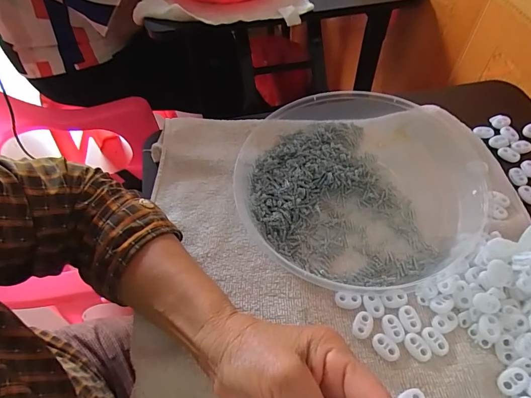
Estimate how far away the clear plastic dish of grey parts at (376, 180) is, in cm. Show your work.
Edge pixels: (233, 192), (488, 192)
True span ≈ 25.9 cm
Span in pixels = 488 − 233 = 255 px
Focal length ≈ 350 px
Distance from the camera = focal length × true span ÷ span in pixels = 350 × 25.9 ÷ 255 = 35.5 cm
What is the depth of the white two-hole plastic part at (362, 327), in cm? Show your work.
Edge pixels: (362, 311), (362, 339)
True span ≈ 2.3 cm
Span in pixels = 339 − 311 = 28 px
Distance from the camera = focal length × true span ÷ span in pixels = 350 × 2.3 ÷ 28 = 28.7 cm
